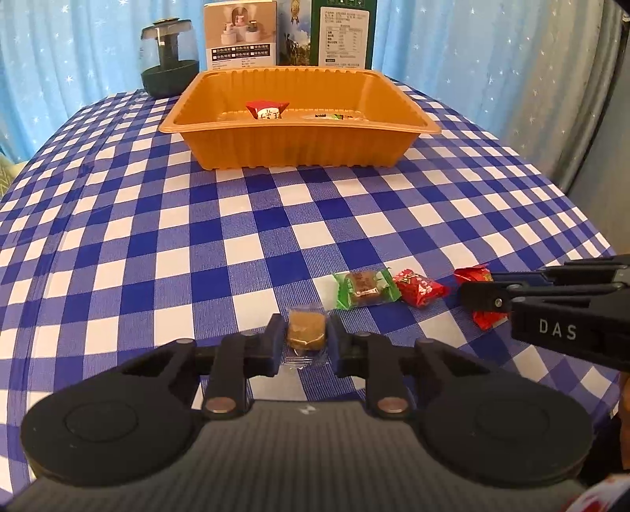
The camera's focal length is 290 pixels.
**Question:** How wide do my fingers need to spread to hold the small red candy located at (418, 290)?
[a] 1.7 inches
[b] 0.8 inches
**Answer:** [b] 0.8 inches

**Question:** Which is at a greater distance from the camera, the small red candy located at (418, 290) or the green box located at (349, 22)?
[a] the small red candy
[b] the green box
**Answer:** [b] the green box

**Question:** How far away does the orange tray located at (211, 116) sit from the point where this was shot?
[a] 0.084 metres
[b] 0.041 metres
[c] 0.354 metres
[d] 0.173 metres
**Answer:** [c] 0.354 metres

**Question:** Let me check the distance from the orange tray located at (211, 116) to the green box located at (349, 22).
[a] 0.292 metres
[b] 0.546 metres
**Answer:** [a] 0.292 metres

